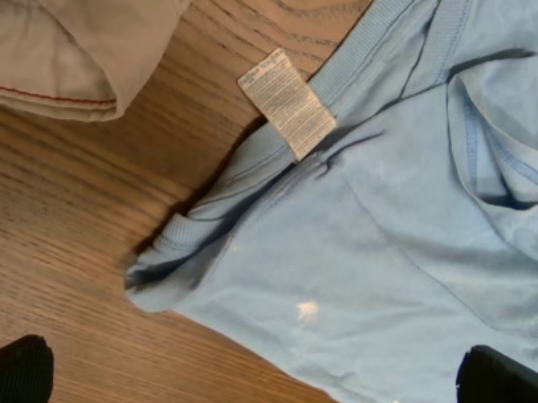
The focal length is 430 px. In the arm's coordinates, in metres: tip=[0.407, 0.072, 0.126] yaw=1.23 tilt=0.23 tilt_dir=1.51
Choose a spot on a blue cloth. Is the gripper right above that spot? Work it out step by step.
Blue cloth: pixel (467, 227)
Spot straight below the gripper: (199, 175)
Gap right in the image: about 0.155 m
Gap up in the image: about -0.038 m
Image right, in the arm's axes = (cos(yaw), sin(yaw)) = (cos(1.23), sin(1.23)) = (0.334, 0.942)
Image up, in the arm's axes = (-sin(yaw), cos(yaw)) = (-0.942, 0.334)
Move = gap right * image right + gap up * image up = 0.155 * (0.334, 0.942) + (-0.038) * (-0.942, 0.334) = (0.088, 0.133) m
Target = tip + move = (0.407, 0.072) + (0.088, 0.133) = (0.495, 0.205) m
Distance to move = sqrt(0.088^2 + 0.133^2) = 0.159 m
Lined up (within 0.02 m)? 0.159 >= 0.02, so no
